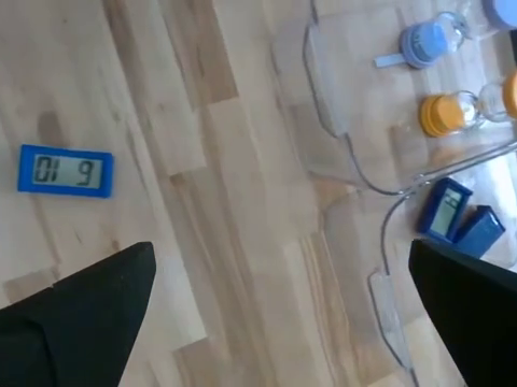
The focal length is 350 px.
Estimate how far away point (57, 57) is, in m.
0.266
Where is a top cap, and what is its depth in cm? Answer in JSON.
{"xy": [509, 16], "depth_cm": 25.1}
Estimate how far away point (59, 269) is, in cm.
27.1
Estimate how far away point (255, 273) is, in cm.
31.5
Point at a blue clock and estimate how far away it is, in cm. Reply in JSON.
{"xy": [61, 171], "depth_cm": 25.9}
